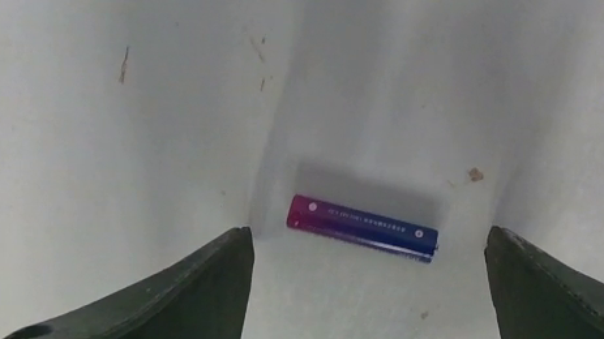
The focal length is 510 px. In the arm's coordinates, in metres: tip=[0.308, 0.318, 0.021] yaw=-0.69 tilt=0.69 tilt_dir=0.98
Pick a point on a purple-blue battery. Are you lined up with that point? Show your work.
Purple-blue battery: pixel (321, 218)
Where the gripper would land if lowered straight down: (368, 240)
Gap right in the image ≈ -0.013 m
Gap up in the image ≈ 0.008 m
Image right, in the arm's axes = (cos(yaw), sin(yaw)) = (cos(-0.69), sin(-0.69)) = (0.771, -0.637)
Image up, in the arm's axes = (-sin(yaw), cos(yaw)) = (0.637, 0.771)
Move = gap right × image right + gap up × image up = -0.013 × (0.771, -0.637) + 0.008 × (0.637, 0.771) = (-0.005, 0.014) m
New position = tip + move = (0.308, 0.318) + (-0.005, 0.014) = (0.303, 0.332) m
Length of the move = √((-0.005)² + 0.014²) = 0.015 m
Lined up (within 0.02 m)? 0.015 < 0.02, so yes
